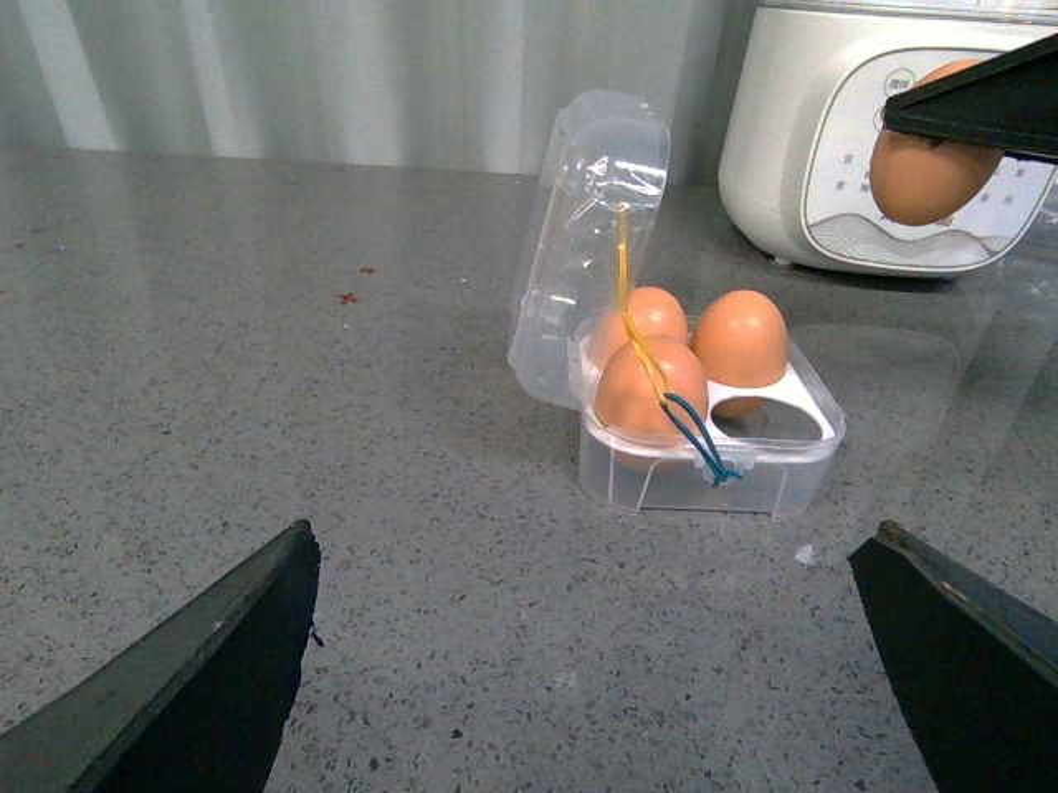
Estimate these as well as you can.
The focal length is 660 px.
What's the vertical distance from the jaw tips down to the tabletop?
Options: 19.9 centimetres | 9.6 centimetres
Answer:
9.6 centimetres
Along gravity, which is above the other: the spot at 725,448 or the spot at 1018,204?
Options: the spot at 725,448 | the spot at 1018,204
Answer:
the spot at 1018,204
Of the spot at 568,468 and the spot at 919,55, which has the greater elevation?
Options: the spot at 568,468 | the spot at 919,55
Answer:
the spot at 919,55
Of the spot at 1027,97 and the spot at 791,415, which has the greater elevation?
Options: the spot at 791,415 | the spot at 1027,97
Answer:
the spot at 1027,97
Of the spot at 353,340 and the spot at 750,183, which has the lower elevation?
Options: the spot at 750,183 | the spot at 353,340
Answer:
the spot at 353,340
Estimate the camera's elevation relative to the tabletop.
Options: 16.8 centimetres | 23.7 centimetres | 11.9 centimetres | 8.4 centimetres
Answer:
16.8 centimetres
